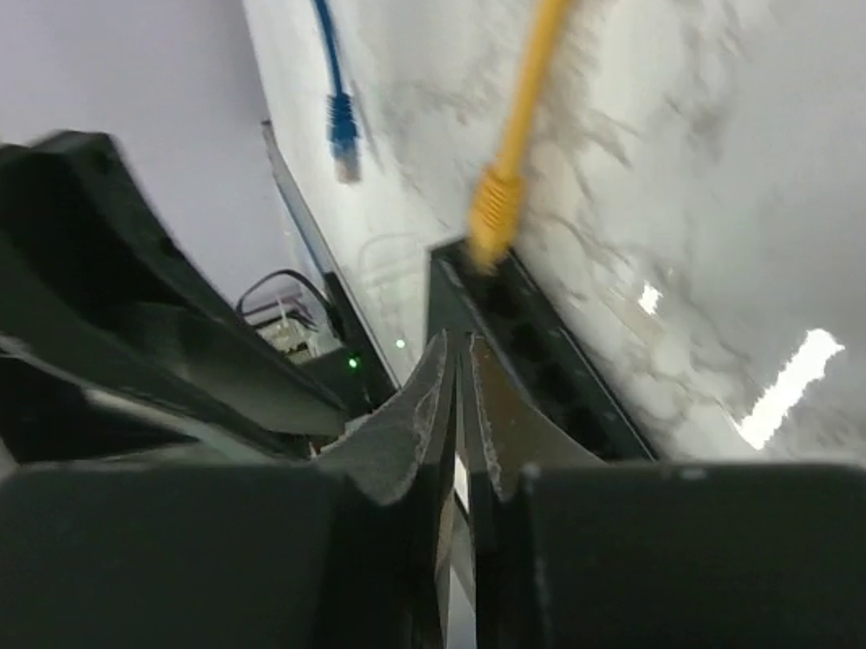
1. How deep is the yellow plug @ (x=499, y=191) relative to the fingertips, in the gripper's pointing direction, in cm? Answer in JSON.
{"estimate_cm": 5}
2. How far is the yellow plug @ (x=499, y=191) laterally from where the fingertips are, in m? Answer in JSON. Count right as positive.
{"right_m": 0.01}
